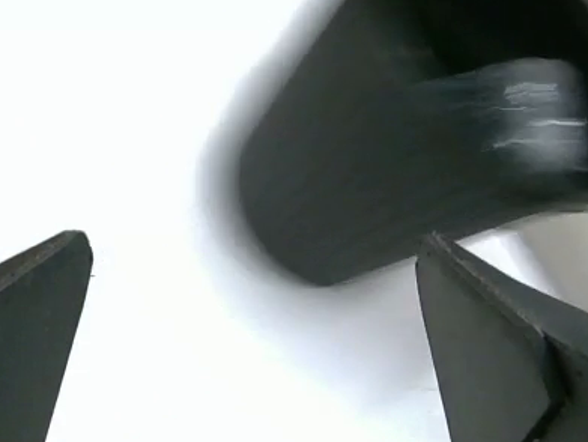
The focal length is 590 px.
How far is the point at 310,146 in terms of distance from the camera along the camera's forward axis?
1.231 feet

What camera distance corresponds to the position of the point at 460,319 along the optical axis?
0.117 meters

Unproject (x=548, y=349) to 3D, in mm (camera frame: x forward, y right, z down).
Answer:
(81, 34, 17)

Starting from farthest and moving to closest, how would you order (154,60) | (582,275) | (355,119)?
1. (582,275)
2. (154,60)
3. (355,119)

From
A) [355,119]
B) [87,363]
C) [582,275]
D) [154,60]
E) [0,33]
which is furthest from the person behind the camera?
[582,275]

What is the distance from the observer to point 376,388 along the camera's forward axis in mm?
534

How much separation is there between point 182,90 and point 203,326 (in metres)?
0.221

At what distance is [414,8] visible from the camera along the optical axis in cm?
47.3

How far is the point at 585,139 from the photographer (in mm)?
412

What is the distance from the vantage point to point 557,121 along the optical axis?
1.396 feet

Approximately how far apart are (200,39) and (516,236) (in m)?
0.428

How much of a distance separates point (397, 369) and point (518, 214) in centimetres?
25.4

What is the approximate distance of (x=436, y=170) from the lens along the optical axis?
0.316m

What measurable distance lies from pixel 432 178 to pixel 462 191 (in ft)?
0.060

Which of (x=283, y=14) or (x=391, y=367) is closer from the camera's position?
(x=391, y=367)

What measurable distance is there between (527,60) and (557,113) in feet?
0.183

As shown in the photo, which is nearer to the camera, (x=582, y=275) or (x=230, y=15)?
(x=230, y=15)

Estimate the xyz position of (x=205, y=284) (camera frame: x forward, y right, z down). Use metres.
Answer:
(0.488, -0.073, 0.052)

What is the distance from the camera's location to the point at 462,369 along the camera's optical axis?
117mm

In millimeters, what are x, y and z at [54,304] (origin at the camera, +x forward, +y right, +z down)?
(128, -52, 18)

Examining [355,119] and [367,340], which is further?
[367,340]

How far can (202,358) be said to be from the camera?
0.465 m

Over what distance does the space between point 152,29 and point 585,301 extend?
59.3cm
